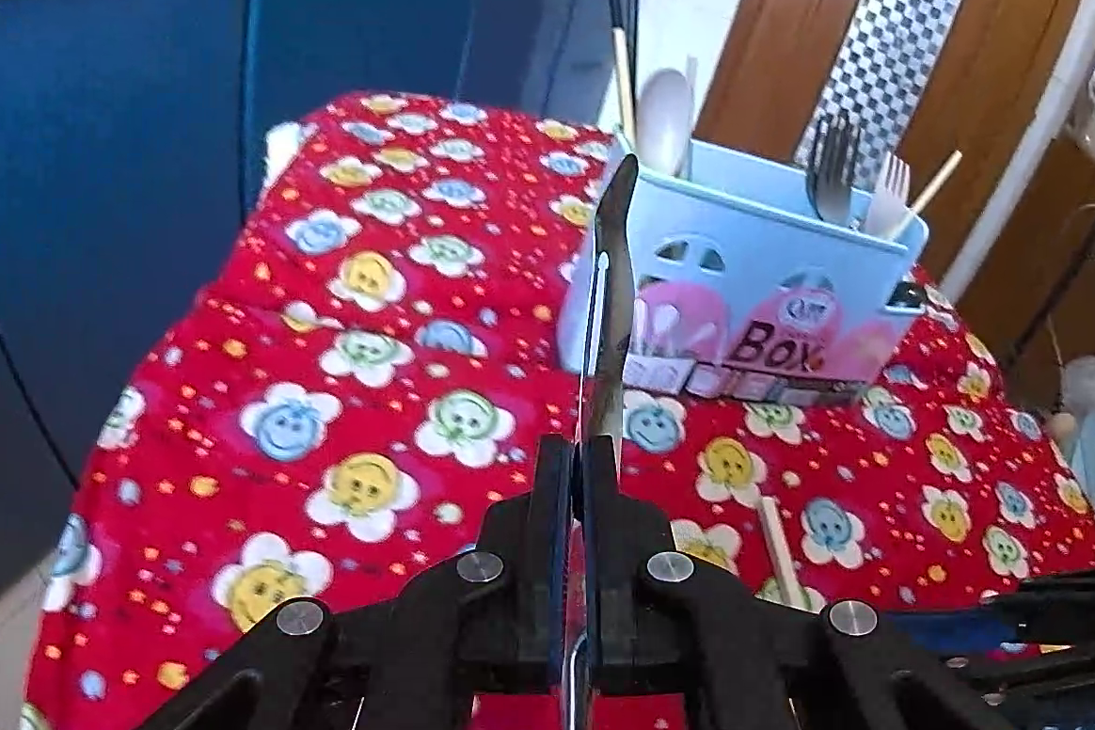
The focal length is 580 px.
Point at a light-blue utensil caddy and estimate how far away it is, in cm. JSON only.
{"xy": [758, 299], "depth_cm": 26.0}
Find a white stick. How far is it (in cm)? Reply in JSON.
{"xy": [789, 588], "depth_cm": 20.5}
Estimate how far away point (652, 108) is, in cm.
26.0
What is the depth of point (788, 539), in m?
0.23
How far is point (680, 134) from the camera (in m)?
0.27
